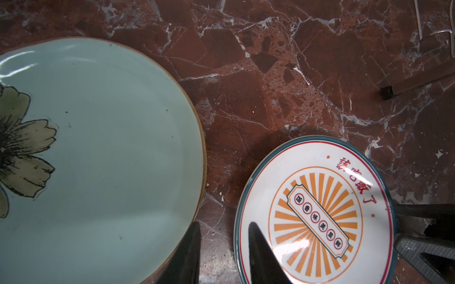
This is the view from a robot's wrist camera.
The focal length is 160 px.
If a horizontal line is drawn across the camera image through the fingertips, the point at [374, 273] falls below it.
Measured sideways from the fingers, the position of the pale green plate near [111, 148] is 102 millimetres to the left.
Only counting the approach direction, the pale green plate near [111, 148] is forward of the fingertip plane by 61 millimetres.
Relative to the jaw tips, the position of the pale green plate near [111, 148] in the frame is higher.
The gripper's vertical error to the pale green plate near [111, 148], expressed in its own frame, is 19 millimetres up.
